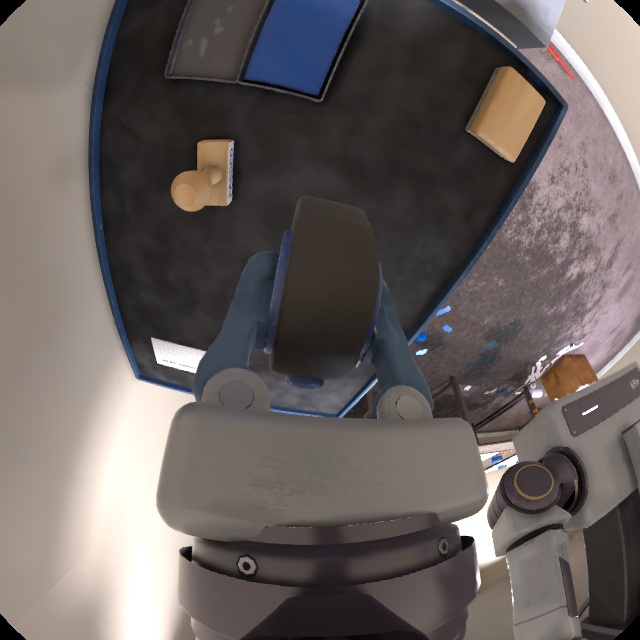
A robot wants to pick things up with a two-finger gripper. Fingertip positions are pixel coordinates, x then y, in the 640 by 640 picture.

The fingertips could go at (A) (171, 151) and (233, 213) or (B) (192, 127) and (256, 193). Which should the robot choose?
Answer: A

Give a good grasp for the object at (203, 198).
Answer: [[184, 156], [221, 207]]

